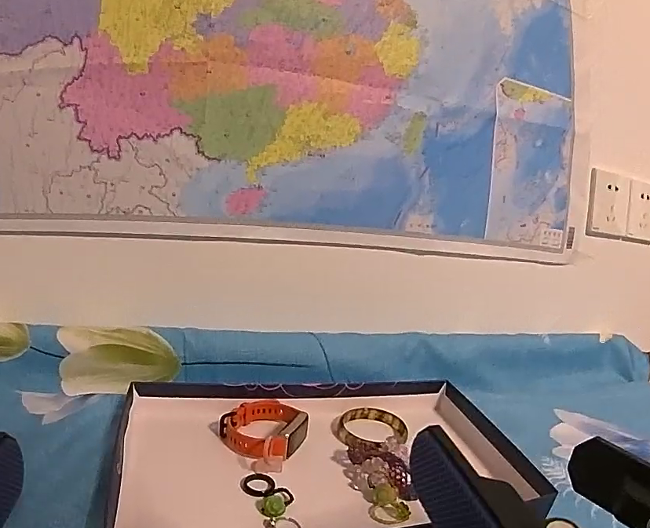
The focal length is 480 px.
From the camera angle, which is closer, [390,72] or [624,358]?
[390,72]

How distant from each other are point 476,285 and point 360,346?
0.161m

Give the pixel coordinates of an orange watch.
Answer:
[261, 427]

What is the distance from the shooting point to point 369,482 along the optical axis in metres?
0.319

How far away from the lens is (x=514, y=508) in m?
0.079

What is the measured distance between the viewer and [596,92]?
1.818ft

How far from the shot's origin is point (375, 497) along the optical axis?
0.306 m

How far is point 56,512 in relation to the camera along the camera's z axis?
23.6 centimetres

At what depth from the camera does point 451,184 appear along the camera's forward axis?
1.699 feet

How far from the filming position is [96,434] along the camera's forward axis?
327mm

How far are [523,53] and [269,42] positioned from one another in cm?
30.8

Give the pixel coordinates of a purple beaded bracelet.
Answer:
(376, 469)

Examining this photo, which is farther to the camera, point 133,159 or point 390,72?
point 390,72

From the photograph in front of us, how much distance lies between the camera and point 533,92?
0.526m

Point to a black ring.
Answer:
[257,484]

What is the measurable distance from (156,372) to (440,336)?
0.316 m

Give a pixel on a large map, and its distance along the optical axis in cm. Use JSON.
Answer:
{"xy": [193, 28], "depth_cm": 41.0}

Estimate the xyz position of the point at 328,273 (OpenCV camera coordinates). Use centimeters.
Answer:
(0.4, 1.0, 50.0)

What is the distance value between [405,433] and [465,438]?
6.1 cm

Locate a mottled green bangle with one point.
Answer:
(369, 424)

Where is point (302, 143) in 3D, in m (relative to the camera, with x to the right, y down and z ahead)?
(-0.019, -0.117, 0.464)

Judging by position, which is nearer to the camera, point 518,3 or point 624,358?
point 518,3
